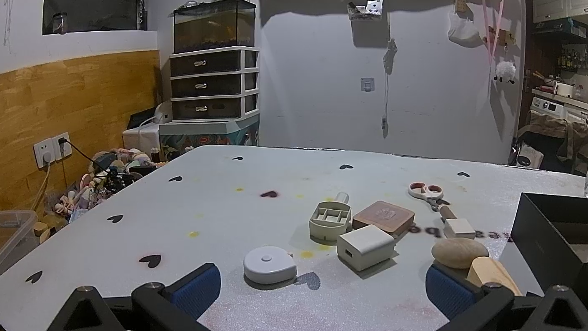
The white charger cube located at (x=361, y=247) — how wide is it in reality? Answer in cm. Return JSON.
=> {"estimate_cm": 6.4}
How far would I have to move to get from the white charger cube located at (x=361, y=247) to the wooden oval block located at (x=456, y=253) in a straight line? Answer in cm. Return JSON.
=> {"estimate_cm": 10.9}
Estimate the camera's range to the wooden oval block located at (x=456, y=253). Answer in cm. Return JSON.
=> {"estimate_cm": 32.1}
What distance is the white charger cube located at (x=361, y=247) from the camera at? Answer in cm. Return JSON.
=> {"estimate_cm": 33.0}
